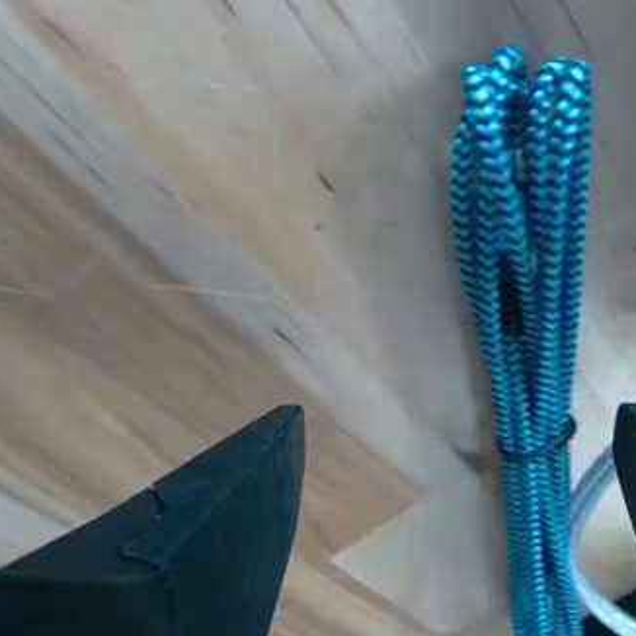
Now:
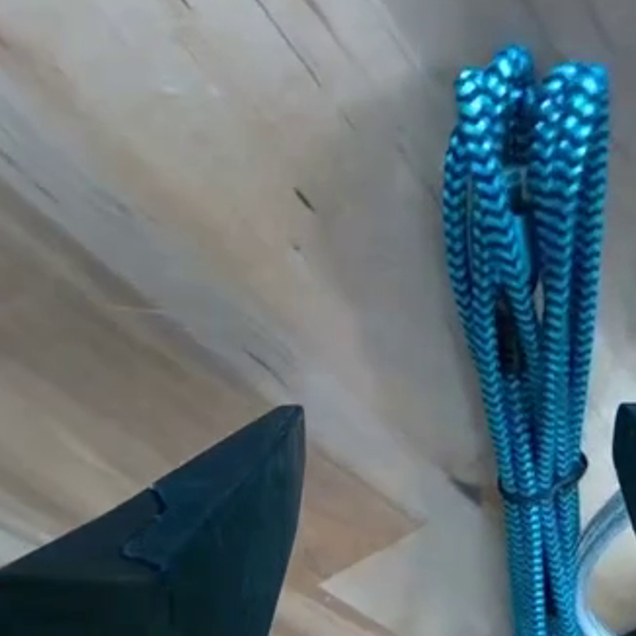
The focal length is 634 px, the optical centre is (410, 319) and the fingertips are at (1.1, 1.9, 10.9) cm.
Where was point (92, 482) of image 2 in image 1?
[121, 459]
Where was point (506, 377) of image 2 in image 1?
[505, 339]
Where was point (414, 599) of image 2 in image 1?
[418, 573]
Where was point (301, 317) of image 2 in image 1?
[320, 291]
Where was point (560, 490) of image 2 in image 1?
[554, 449]
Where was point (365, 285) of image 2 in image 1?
[378, 261]
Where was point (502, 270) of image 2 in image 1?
[505, 236]
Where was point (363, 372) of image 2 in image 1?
[374, 343]
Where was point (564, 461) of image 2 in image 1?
[557, 421]
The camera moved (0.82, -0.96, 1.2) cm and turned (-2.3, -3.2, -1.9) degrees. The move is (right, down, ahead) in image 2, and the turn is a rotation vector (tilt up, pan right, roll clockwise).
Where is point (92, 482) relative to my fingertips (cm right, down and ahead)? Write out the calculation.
Match in image 1: (121, 459)
Lens distortion: small
Without the rotation = (121, 459) rotated by (2.3, 3.2, 1.9) degrees = (161, 421)
Parallax in x = 161 - 92 = 69 px
Pixels from centre = 161 - 410 = -249 px
Depth = (focal length * move right - pixels from centre * move ahead) / parallax = (634 * 0.82 - (-249) * 1.2) / 69 = (519.88 - (-298.8)) / 69 = 818.68 / 69 = 11.9 cm
Right of the camera = (x - centre x) * depth / focal length = (92 - 410) * 11.9 / 634 = -6.0 cm
Down from the camera = (y - centre y) * depth / focal length = (482 - 319) * 11.9 / 634 = 3.1 cm
Offset = (right, down, depth) - fingertips = (-6.0, 3.1, 11.9) - (1.1, 1.9, 10.9) = (-7.1, 1.2, 1.0) cm
Would closing now pinch that exact spot? no
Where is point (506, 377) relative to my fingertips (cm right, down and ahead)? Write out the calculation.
Match in image 1: (505, 339)
Lens distortion: small
Without the rotation = (505, 339) rotated by (2.3, 3.2, 1.9) degrees = (541, 317)
Parallax in y = 317 - 377 = -60 px
Pixels from centre = 317 - 319 = -2 px
Depth = (focal length * move down - pixels from centre * move ahead) / parallax = (634 * (-0.96) - (-2) * 1.2) / (-60) = (-608.64 - (-2.4)) / (-60) = -606.24 / (-60) = 10.1 cm
Right of the camera = (x - centre x) * depth / focal length = (506 - 410) * 10.1 / 634 = 1.5 cm
Down from the camera = (y - centre y) * depth / focal length = (377 - 319) * 10.1 / 634 = 0.9 cm
Offset = (right, down, depth) - fingertips = (1.5, 0.9, 10.1) - (1.1, 1.9, 10.9) = (0.4, -1.0, -0.8) cm
Would closing now pinch that exact spot? maybe
